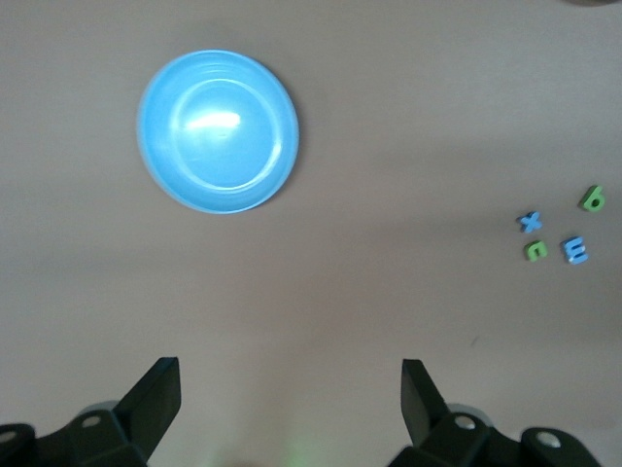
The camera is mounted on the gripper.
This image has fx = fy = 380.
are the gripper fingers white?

No, the gripper fingers are black.

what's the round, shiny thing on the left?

a blue plate

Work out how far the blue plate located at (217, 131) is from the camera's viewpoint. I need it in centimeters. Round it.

49 cm

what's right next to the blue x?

a green letter n

